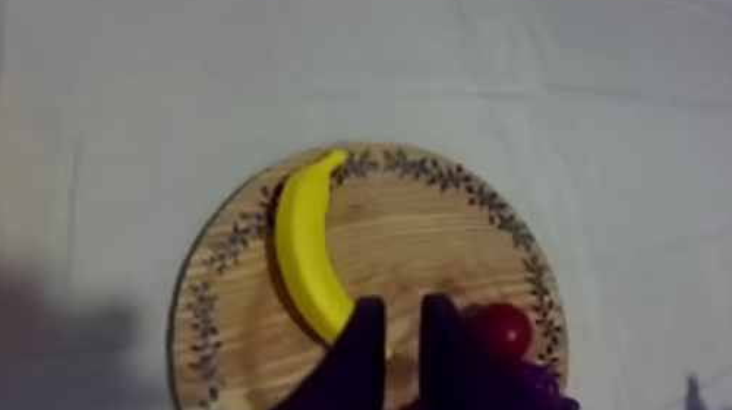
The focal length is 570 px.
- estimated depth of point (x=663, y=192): 60.1 centimetres.
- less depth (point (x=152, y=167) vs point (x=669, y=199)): Point (x=152, y=167).
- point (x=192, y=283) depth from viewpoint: 37.0 centimetres.
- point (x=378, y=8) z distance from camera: 51.0 centimetres.
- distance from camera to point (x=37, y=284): 34.1 centimetres.
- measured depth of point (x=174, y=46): 42.6 centimetres.
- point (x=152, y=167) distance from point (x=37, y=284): 12.1 centimetres.
